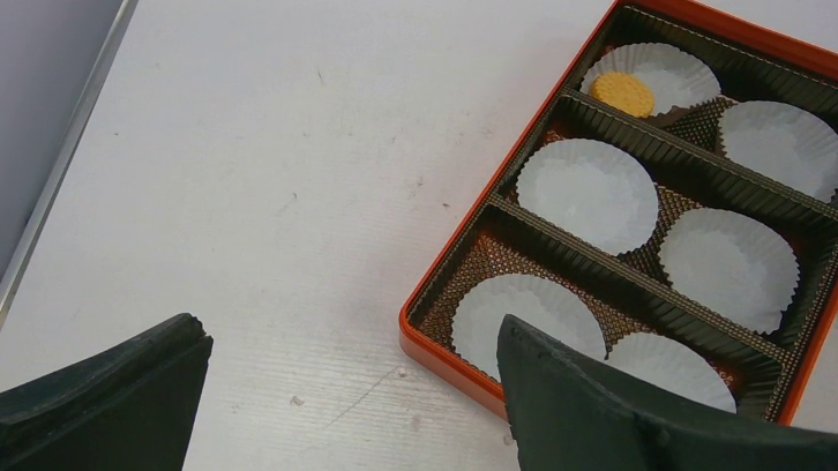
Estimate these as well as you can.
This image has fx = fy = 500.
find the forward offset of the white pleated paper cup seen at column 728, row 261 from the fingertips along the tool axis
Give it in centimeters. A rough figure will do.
14cm
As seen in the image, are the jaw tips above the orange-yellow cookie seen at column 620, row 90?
no
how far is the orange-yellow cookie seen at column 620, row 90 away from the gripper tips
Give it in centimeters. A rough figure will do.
34cm
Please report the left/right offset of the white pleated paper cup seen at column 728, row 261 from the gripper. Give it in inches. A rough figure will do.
10in to the right
